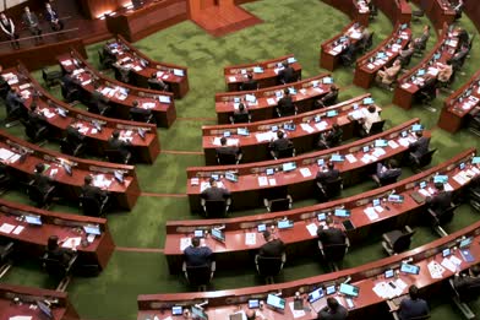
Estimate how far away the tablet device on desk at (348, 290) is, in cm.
691.4
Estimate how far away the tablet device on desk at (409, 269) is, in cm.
719.5
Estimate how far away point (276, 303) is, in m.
6.68
